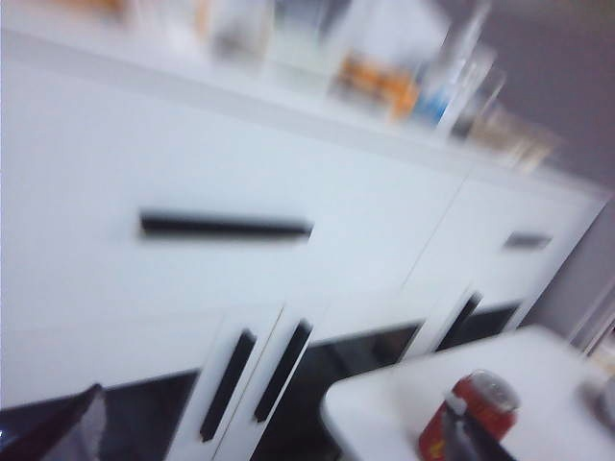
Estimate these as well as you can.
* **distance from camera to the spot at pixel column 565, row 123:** 83.0 cm.
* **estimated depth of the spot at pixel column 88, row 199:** 26.1 cm.
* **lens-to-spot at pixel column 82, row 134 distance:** 24.0 cm.
